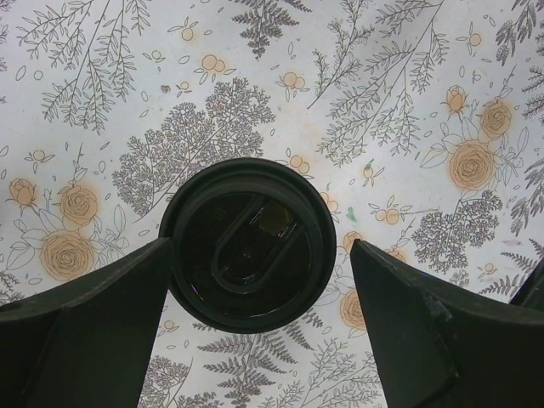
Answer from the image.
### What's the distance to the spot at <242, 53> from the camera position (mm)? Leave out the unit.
241

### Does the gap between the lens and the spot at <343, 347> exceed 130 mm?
yes

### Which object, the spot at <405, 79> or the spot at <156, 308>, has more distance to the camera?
spot at <405, 79>

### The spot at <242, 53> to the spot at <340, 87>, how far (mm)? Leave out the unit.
77

